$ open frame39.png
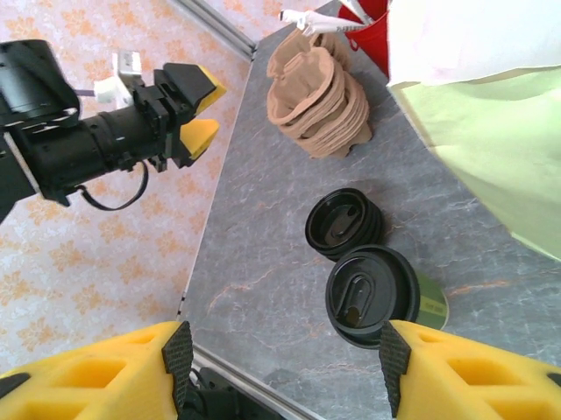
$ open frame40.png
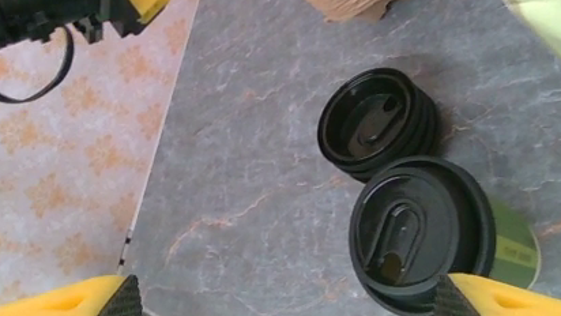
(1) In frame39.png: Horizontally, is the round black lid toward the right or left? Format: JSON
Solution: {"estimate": "right"}
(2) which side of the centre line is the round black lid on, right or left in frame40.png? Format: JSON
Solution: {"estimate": "right"}
